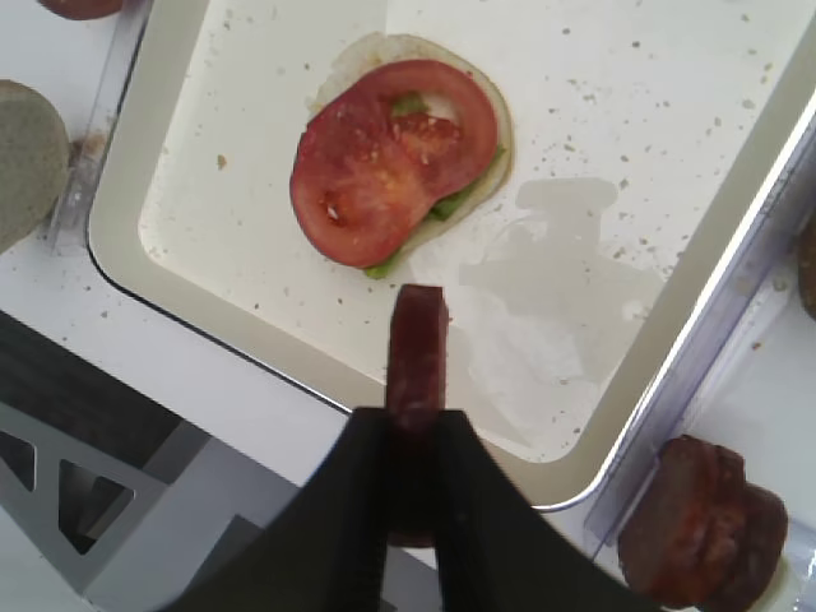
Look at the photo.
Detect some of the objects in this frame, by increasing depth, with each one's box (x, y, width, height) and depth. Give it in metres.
1. dark brown meat piece: [385, 284, 64, 263]; 0.111 m
2. dark brown meat piece: [700, 484, 88, 128]; 0.204 m
3. dark brown meat piece: [618, 436, 128, 172]; 0.205 m
4. red tomato slice: [291, 60, 208, 208]; 0.249 m
5. green lettuce leaf: [363, 145, 142, 134]; 0.251 m
6. green lettuce leaf: [391, 92, 37, 25]; 0.252 m
7. clear plastic container: [584, 97, 232, 514]; 0.254 m
8. round bread slice: [310, 33, 204, 225]; 0.260 m
9. white rectangular tray: [89, 0, 724, 507]; 0.264 m
10. round bread slice: [0, 80, 70, 172]; 0.285 m
11. clear plastic container: [48, 0, 104, 255]; 0.293 m

